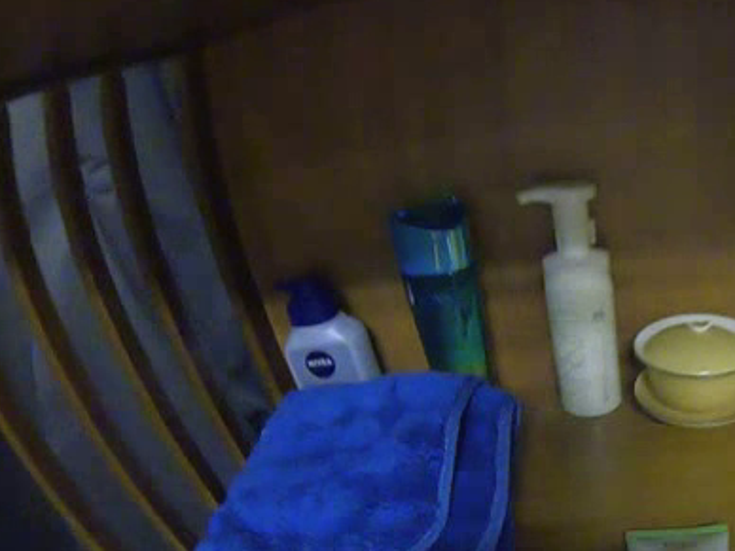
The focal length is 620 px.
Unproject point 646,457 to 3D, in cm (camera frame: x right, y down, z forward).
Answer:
(19.3, 14.5, 38.2)

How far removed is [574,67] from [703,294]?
0.213 metres

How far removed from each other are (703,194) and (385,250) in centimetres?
23.0

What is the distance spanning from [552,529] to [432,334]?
17.7cm

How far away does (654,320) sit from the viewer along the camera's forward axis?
424 millimetres

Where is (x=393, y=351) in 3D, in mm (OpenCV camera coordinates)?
(22, 70, 509)

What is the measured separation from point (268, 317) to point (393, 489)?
0.806ft

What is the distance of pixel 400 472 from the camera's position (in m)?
0.340

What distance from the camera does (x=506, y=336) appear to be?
0.462 m

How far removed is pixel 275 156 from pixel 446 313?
0.637ft

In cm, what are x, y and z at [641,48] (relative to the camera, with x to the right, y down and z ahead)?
(14.9, -17.8, 35.8)

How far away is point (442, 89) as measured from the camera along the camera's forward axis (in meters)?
0.412

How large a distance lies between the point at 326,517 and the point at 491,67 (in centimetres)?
33.1

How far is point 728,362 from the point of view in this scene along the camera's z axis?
372 millimetres

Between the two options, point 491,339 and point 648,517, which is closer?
point 648,517

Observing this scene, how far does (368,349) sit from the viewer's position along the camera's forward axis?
0.493 meters

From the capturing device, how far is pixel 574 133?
392 millimetres

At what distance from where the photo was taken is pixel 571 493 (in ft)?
1.234

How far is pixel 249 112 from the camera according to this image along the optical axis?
46.4 cm
